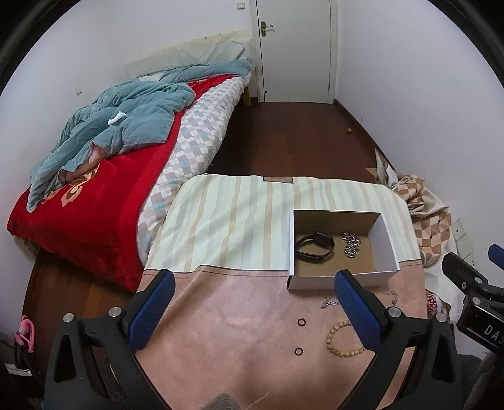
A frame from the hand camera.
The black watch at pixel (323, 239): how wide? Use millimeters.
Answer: It measures about 55mm.
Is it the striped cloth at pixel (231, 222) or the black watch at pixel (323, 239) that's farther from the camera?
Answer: The farther one is the striped cloth.
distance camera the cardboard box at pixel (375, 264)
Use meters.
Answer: 0.310m from the camera.
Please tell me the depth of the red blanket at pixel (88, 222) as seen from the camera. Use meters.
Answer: It's roughly 0.377m from the lens.
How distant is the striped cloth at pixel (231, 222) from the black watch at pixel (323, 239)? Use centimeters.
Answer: It's about 18.4cm.
